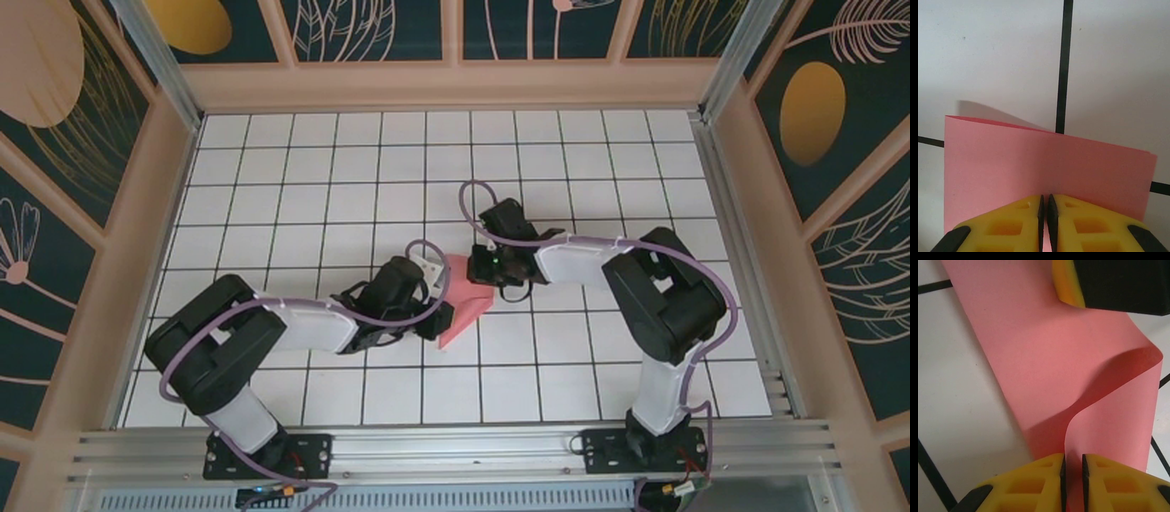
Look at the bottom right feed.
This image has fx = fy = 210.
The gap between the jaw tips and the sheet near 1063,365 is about 4.8 cm.
